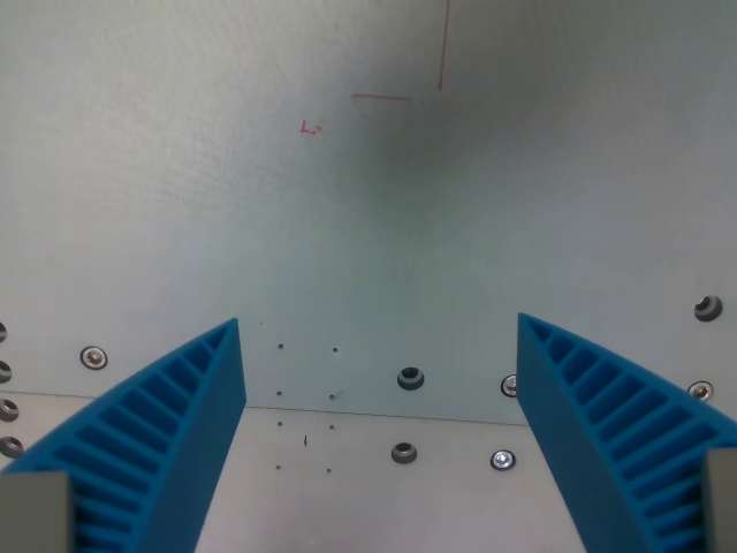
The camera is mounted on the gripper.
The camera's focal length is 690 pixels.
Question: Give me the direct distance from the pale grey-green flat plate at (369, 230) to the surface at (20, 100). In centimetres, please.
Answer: About 20.1 centimeters

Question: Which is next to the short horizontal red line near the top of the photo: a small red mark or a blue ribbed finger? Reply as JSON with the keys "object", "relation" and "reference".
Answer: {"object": "small red mark", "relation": "next to", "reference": "short horizontal red line"}

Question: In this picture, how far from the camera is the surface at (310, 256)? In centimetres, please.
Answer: About 41.6 centimeters

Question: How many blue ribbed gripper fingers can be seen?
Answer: Two fingers.

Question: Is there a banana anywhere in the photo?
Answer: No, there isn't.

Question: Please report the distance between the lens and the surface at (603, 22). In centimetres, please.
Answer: About 36.1 centimeters

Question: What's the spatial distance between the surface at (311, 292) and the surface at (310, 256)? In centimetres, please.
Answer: About 2.4 centimeters

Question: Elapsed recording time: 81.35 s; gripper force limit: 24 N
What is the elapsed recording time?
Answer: The elapsed recording time is 81.35 s.

